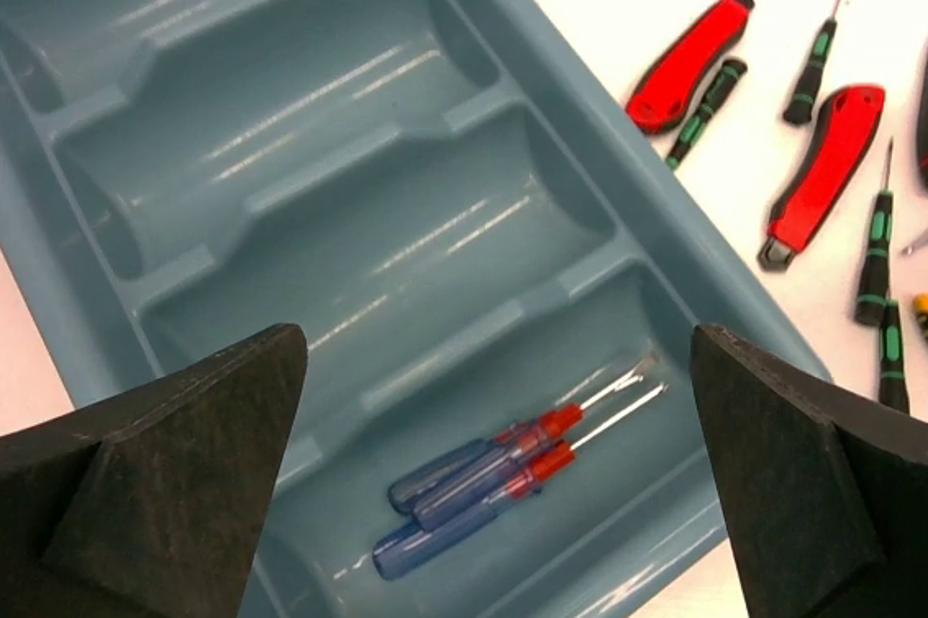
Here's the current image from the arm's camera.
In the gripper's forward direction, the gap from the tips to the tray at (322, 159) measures 174 millimeters.
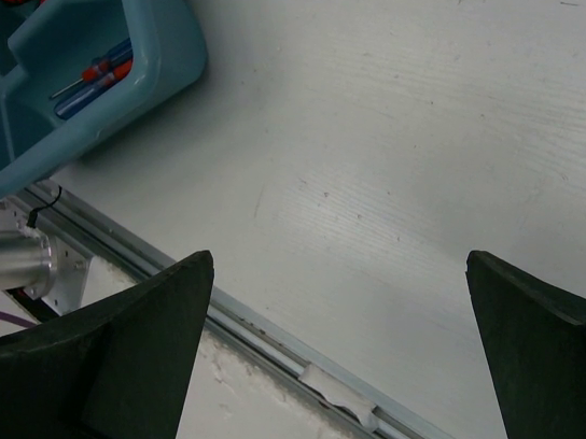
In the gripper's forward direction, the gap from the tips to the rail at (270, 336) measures 62 millimeters.
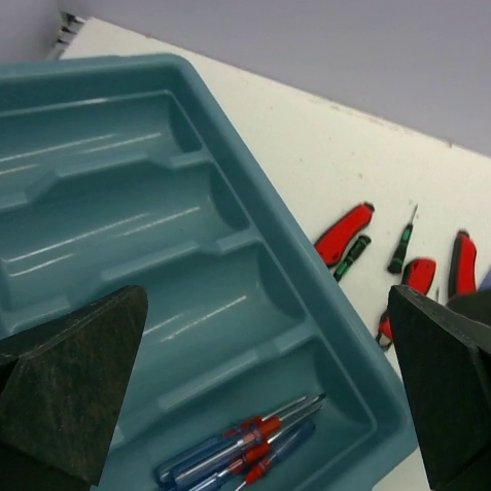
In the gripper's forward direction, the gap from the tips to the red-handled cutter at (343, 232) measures 269 millimeters.
